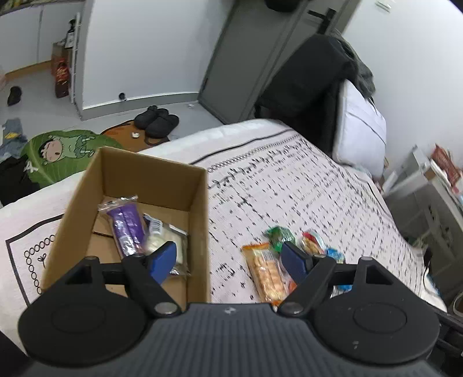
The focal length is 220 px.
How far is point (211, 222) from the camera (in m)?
0.340
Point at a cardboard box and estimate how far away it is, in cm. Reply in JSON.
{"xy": [171, 190], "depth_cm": 29.6}
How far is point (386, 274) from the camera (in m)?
0.069
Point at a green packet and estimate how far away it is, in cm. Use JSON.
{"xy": [278, 235], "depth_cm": 33.1}
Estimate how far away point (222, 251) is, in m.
0.310
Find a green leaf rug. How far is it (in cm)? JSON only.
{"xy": [57, 155], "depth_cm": 77.9}
